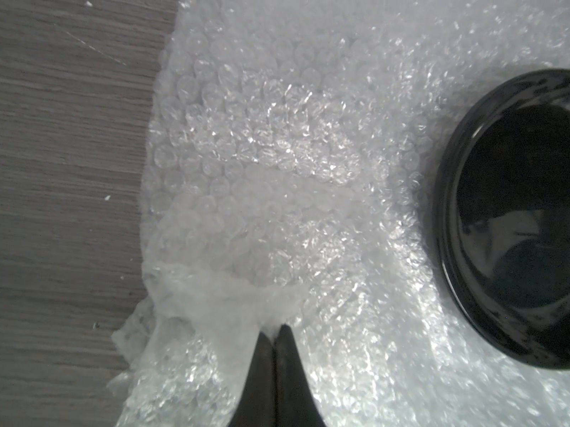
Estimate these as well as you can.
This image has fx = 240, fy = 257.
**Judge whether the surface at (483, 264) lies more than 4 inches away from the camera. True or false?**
true

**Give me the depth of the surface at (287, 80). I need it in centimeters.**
12.0 centimeters

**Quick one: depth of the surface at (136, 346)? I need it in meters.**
0.119 meters

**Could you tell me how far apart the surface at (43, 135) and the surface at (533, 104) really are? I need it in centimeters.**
25.5 centimeters

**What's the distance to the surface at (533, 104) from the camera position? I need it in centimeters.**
13.3 centimeters

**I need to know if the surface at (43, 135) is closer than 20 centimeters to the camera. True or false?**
true

